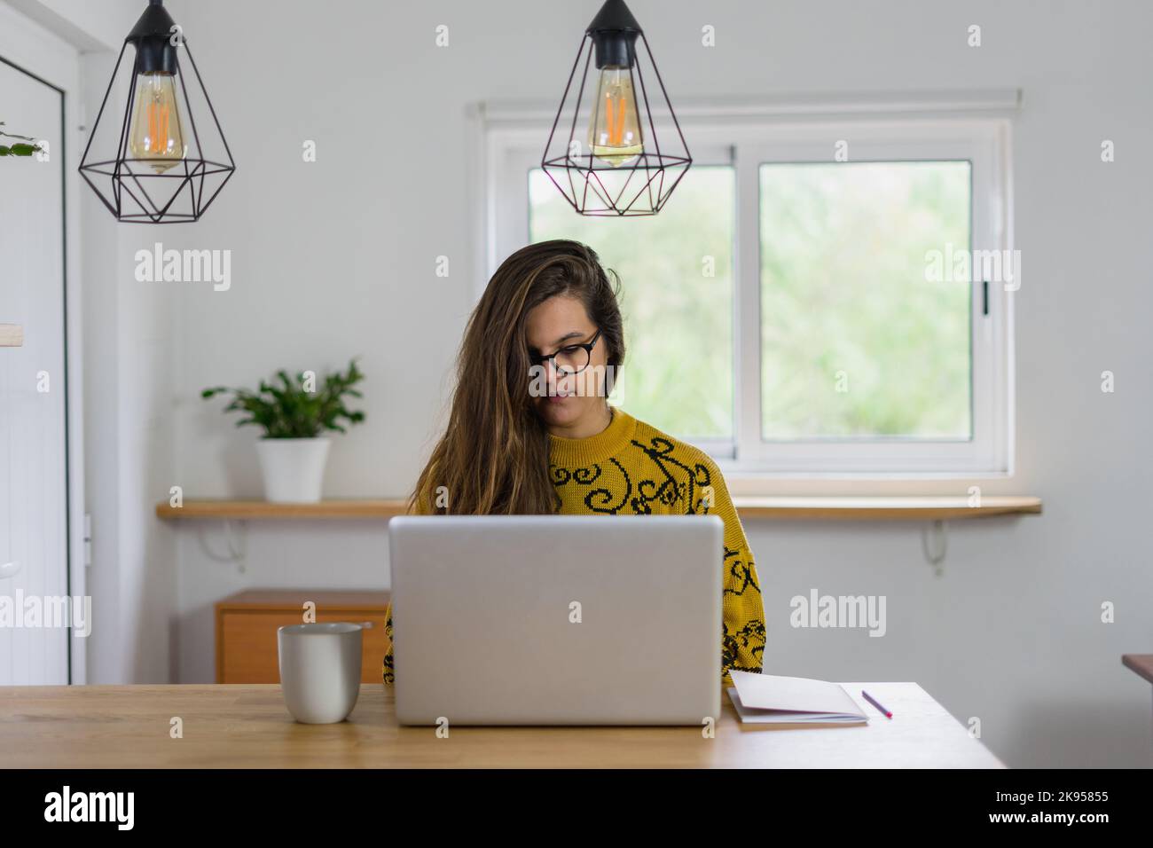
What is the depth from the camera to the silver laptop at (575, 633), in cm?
124.1
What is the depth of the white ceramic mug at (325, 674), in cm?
133.5
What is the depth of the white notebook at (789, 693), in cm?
137.9
